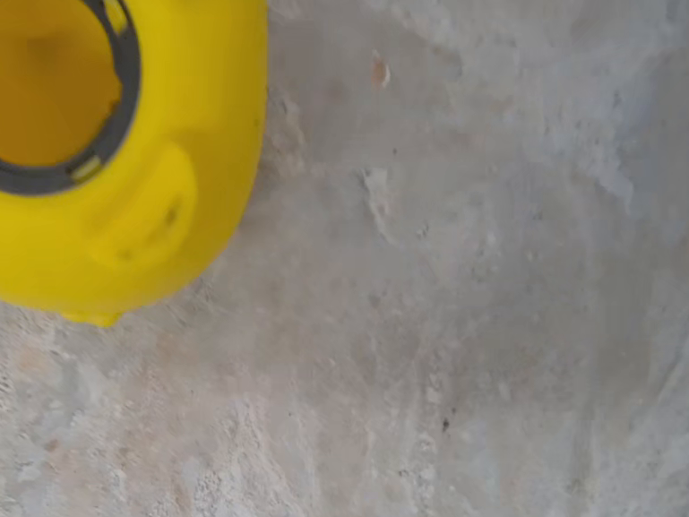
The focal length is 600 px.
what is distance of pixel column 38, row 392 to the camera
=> 0.194 meters.
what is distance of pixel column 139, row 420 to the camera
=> 0.199 meters.
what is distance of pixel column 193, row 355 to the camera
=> 0.206 meters.
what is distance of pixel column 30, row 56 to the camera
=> 0.134 meters.
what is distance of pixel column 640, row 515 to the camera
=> 0.223 meters.
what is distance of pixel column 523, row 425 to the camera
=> 0.222 meters.
